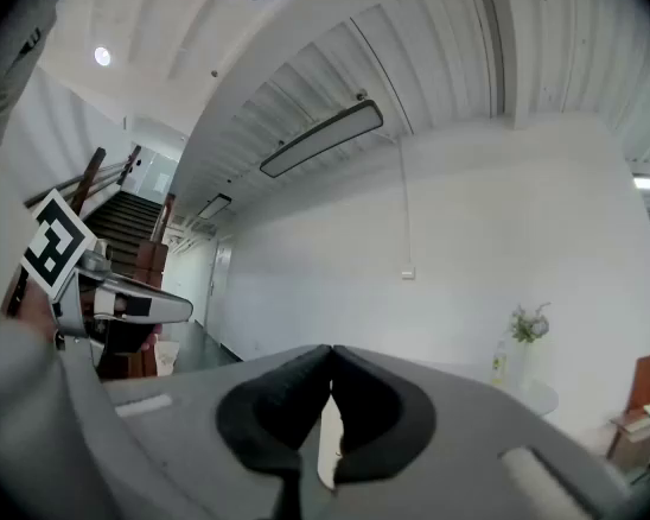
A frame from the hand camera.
Q1. What's the distance from my viewpoint to pixel 224,167 in metres? Digits only.
A1. 2.07

Q2. Which is the closer of the two, pixel 324,224 or pixel 240,316?
A2. pixel 324,224

Q3. Compare the depth of pixel 330,228 and pixel 241,251; which is closer to the camera?
A3. pixel 330,228

Q4. How far away from the viewer does pixel 255,346 sit in metres? Digits only.
A4. 2.09

Q5. Distance of pixel 469,121 from the lens in metres? Digits only.
A5. 1.03

Q6. distance pixel 224,167 and pixel 255,346
Use metres. Digits only.
A6. 2.36

